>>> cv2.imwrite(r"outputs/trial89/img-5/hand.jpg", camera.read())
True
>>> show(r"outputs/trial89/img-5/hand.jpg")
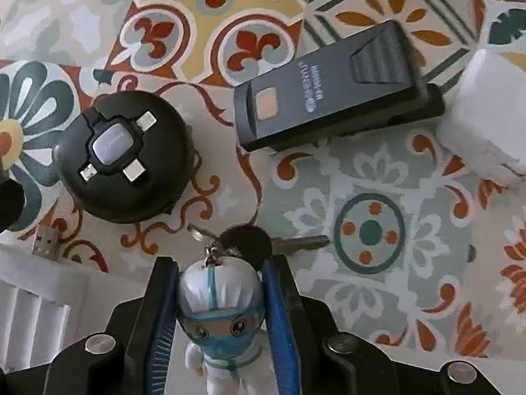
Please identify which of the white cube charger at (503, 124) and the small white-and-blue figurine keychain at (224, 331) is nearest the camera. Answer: small white-and-blue figurine keychain
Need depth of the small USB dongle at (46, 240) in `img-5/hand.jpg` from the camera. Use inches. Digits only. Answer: 6.6
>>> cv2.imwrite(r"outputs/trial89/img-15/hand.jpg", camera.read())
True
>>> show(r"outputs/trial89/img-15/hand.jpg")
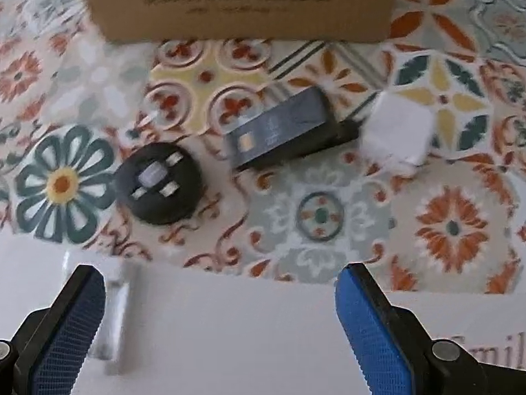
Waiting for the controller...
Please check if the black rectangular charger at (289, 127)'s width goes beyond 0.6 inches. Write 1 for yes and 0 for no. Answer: 1
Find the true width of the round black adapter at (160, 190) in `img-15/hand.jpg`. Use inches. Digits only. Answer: 2.2
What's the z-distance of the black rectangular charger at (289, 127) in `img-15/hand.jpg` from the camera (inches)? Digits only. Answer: 8.8
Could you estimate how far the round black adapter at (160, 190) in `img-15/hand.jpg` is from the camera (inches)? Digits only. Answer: 9.3
